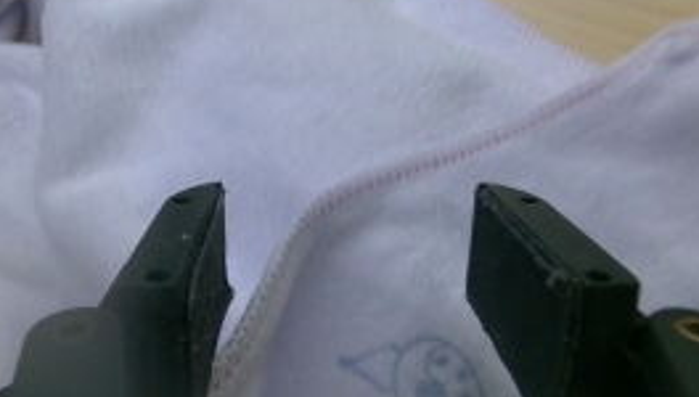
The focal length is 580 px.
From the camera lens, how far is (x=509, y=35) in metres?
0.201

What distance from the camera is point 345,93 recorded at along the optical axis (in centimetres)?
17.2

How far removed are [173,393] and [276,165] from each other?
0.099m

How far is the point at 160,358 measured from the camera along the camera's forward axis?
0.069 meters

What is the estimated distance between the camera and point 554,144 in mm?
151

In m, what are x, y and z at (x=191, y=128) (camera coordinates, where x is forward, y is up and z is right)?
(0.175, 0.022, -0.049)

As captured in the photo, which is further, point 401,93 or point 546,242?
point 401,93

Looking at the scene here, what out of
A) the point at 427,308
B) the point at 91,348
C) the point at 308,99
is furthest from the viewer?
the point at 308,99

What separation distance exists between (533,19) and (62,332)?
0.188 meters

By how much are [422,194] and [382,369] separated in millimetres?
44

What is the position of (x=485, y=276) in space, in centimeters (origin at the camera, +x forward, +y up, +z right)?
(9.3, -1.2, 2.1)

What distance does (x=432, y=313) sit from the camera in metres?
0.128

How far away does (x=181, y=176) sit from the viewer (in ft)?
0.549

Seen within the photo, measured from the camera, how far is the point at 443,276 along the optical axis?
13.4cm

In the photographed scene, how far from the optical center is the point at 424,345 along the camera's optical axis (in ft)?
0.407

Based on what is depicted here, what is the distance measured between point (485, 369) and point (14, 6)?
24.7cm

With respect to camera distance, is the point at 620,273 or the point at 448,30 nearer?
the point at 620,273
